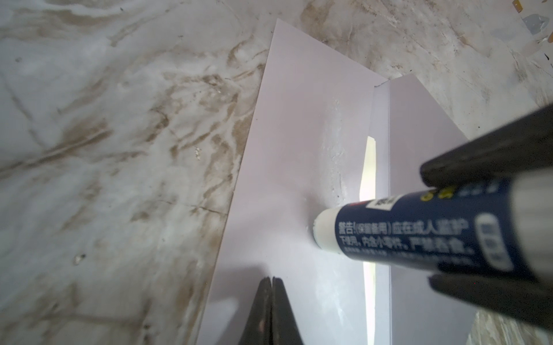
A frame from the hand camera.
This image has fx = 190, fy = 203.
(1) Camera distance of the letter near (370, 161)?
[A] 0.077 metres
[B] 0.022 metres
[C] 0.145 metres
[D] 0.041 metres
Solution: C
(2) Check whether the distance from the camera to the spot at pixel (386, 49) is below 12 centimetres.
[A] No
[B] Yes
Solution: A
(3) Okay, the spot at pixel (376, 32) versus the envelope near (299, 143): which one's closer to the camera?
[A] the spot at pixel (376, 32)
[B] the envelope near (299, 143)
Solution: B
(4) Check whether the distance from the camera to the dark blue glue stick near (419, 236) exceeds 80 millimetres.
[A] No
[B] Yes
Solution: A
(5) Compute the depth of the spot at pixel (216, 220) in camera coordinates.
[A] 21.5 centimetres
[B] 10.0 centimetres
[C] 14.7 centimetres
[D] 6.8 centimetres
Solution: B
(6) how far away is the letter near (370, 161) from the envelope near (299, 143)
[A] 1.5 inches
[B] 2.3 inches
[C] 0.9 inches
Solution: B
